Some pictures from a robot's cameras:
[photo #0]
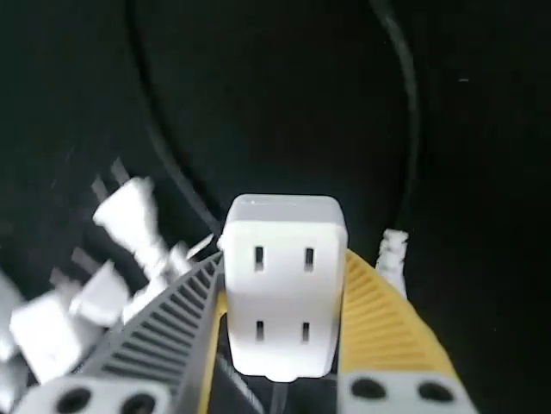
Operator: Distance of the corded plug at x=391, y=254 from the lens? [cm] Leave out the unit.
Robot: 14.7
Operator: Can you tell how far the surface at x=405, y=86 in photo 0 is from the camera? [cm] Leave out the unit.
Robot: 14.7
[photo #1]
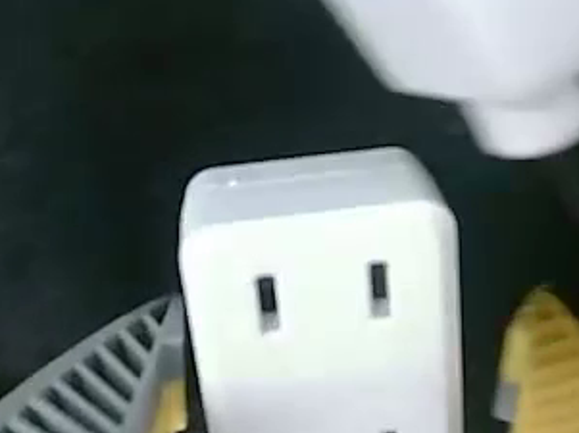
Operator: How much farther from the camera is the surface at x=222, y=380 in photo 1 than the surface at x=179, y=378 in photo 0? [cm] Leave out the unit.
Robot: 3.1
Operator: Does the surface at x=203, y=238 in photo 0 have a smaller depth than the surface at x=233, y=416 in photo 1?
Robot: No
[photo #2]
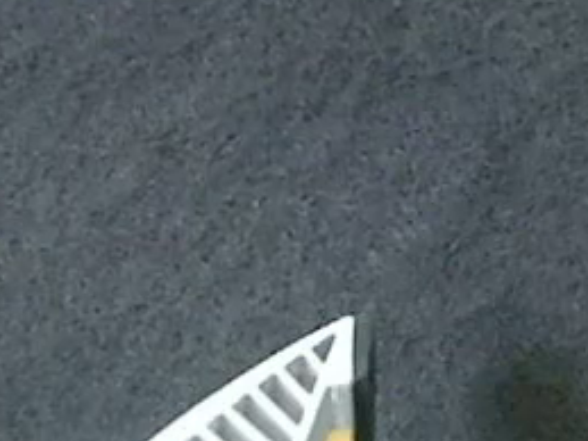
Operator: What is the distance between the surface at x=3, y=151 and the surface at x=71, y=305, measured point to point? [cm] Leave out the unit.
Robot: 2.7
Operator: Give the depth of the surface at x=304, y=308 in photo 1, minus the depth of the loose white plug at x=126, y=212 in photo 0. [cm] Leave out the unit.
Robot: -5.8
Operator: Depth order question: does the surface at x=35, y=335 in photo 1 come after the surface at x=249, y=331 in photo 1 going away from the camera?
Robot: Yes
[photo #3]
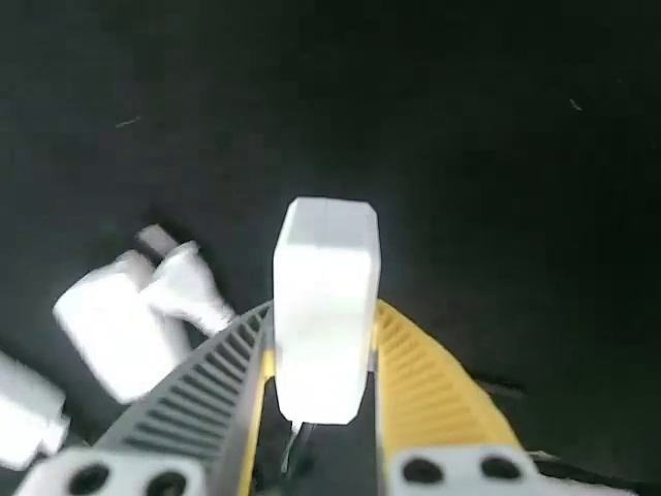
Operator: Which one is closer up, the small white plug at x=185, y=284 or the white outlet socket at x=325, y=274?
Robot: white outlet socket
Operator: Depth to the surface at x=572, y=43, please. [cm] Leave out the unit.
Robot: 15.4
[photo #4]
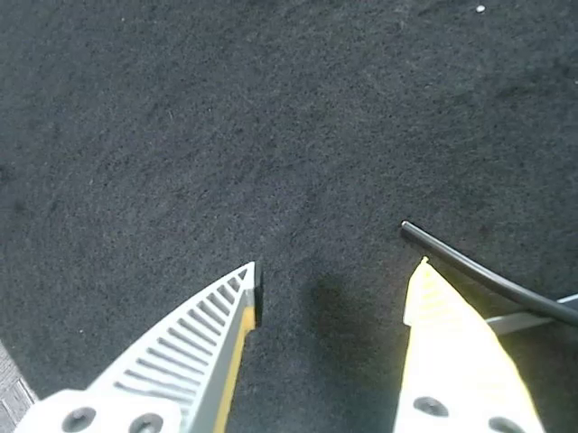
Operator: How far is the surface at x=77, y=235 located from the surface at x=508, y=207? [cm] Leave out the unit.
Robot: 15.5
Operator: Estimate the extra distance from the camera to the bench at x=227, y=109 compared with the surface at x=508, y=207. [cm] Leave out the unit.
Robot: 2.9
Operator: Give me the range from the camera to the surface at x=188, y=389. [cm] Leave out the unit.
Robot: 7.9
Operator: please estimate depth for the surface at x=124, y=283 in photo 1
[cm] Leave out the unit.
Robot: 14.1
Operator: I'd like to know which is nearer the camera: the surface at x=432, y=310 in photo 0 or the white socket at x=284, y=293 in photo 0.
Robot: white socket at x=284, y=293 in photo 0
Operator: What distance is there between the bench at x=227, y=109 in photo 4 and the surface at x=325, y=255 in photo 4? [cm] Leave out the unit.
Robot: 6.4
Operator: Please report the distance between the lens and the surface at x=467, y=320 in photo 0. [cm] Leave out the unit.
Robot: 15.3
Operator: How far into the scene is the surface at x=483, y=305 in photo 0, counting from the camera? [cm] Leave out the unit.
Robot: 15.1
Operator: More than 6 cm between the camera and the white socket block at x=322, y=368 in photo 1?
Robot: Yes
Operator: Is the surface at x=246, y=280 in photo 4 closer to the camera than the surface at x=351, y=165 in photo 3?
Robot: Yes
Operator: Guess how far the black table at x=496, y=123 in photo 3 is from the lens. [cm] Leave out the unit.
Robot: 16.4
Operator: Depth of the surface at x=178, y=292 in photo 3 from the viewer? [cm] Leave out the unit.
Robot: 17.7
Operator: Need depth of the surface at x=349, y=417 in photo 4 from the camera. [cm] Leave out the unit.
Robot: 13.0
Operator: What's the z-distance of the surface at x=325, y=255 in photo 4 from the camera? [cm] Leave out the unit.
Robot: 13.6
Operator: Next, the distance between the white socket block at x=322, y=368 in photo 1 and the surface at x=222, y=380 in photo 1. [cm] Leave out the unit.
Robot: 1.3
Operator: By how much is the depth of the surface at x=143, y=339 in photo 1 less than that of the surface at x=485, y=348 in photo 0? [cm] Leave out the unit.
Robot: 3.6
